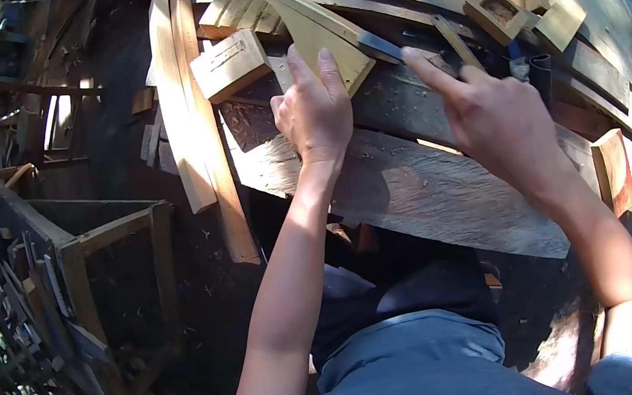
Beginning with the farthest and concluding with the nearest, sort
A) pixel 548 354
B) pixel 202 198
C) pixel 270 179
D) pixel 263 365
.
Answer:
1. pixel 548 354
2. pixel 270 179
3. pixel 202 198
4. pixel 263 365

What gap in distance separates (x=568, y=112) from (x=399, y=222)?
1.244 feet

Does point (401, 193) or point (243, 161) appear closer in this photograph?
point (401, 193)

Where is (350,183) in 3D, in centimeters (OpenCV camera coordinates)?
(4.4, -1.8, 35.6)

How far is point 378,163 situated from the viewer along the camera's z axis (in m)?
0.344

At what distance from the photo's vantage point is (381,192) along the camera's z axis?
349mm

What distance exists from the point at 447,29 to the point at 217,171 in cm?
37.0

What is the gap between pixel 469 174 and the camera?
325 mm

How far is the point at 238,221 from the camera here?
36.2 centimetres

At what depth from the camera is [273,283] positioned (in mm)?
258

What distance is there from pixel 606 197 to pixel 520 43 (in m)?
0.289

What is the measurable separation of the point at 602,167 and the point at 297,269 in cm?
47.3

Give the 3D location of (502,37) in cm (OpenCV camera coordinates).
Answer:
(24.7, -22.4, 26.7)

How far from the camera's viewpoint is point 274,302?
249 millimetres

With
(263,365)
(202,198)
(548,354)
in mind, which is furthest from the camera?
(548,354)

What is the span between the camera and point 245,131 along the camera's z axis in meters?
0.370

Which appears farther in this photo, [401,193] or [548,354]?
[548,354]

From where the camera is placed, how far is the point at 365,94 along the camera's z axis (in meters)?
0.325

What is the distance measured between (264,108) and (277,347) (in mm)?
291

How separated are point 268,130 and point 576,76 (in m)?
0.502

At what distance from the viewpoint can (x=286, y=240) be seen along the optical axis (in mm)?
277

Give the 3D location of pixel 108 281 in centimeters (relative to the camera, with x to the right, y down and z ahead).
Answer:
(-139.5, 53.7, 138.4)

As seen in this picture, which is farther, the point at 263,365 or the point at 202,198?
the point at 202,198
